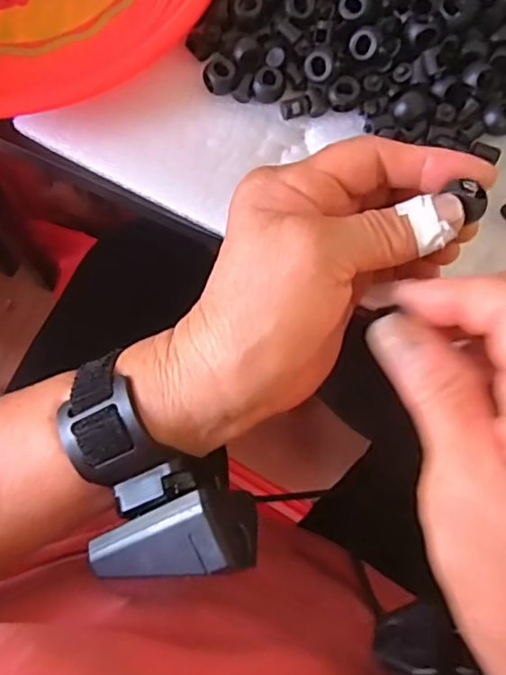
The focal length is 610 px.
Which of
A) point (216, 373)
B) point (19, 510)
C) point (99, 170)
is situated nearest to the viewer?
point (216, 373)

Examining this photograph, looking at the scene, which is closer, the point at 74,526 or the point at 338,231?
the point at 338,231

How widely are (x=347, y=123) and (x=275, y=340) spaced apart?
15.0 centimetres

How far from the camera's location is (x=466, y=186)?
9.32 inches

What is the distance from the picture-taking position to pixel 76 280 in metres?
0.97

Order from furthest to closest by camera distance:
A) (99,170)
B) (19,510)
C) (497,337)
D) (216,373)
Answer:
(99,170) → (19,510) → (216,373) → (497,337)

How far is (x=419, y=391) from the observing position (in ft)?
0.73

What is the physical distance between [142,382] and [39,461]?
55 millimetres

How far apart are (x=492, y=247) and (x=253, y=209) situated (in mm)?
140

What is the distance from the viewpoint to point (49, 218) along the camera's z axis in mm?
986

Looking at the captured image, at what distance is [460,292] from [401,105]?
0.13 meters

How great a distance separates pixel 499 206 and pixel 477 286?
11.6cm

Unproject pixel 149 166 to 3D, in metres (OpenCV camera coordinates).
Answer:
(-0.052, -0.086, 0.297)

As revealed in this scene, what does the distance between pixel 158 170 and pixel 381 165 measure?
112mm

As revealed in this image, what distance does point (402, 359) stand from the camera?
8.86 inches

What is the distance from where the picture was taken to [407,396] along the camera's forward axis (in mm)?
225

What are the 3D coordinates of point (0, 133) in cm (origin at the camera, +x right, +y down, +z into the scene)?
(-13.1, -10.6, 29.8)

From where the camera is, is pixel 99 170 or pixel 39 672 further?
pixel 99 170

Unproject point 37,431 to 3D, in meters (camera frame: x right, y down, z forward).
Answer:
(-0.089, 0.039, 0.249)

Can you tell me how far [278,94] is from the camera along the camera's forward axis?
11.95 inches

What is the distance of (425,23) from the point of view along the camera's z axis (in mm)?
298

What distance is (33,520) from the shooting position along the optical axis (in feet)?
0.85

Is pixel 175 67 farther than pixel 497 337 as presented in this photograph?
Yes
